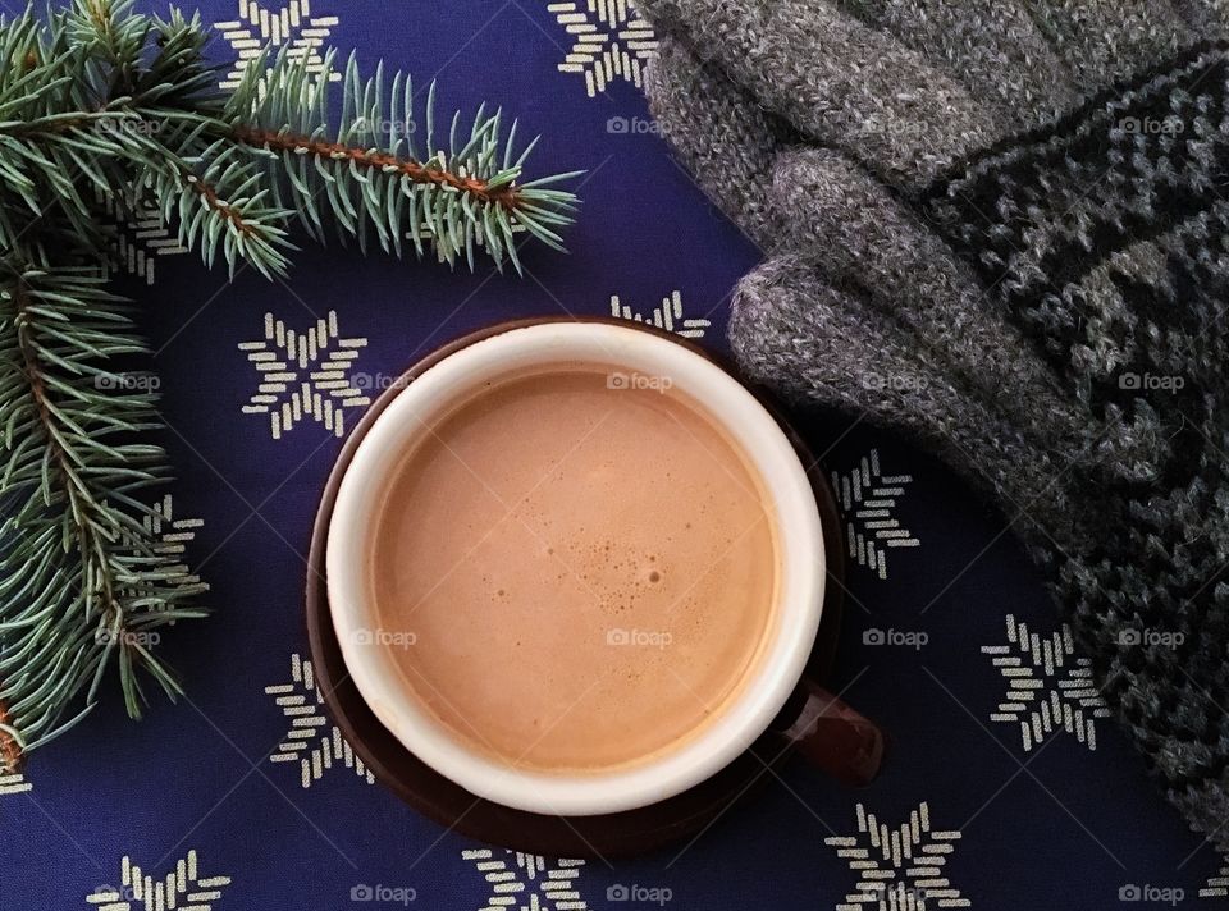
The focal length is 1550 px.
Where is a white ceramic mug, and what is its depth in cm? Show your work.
Pixel: (782, 632)
Opposite edges: (368, 433), (878, 755)
Size in the image = √((878 − 368)² + (755 − 433)²) = 603 px
Physical size ≈ 11.0 cm
Depth = focal length × physical size / size in the image = 1550 × 11.0 / 603 = 28.3 cm
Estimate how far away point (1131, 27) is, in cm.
29.3
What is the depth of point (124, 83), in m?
0.273
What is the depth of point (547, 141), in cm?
31.6
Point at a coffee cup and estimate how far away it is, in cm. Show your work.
Pixel: (479, 650)
Opposite edges: (364, 439), (878, 765)
Size in the image = √((878 − 364)² + (765 − 439)²) = 609 px
Physical size ≈ 11.4 cm
Depth = focal length × physical size / size in the image = 1550 × 11.4 / 609 = 29.0 cm
